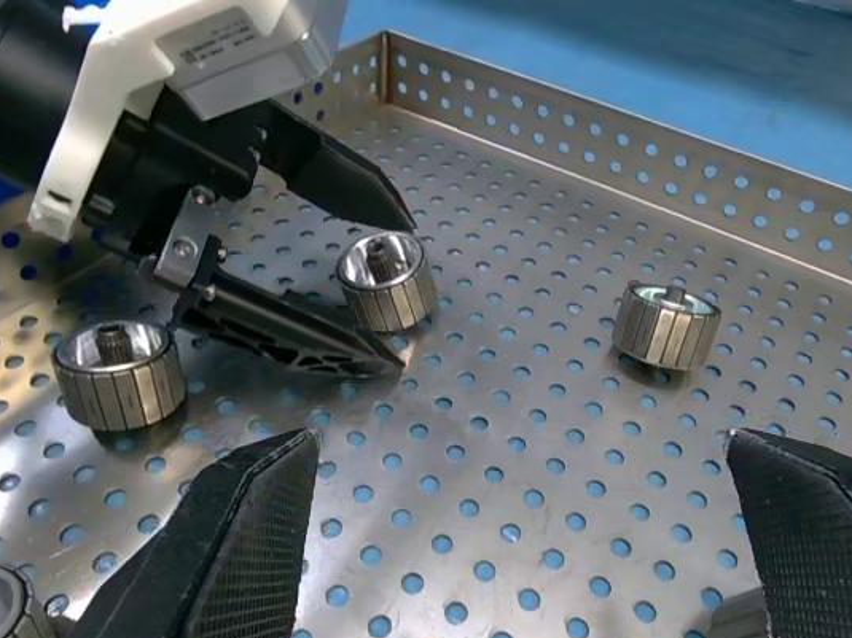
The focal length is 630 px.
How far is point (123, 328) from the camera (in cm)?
19.3
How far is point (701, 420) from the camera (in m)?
0.22
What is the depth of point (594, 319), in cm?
25.0
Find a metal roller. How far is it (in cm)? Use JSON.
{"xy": [118, 366], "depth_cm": 18.7}
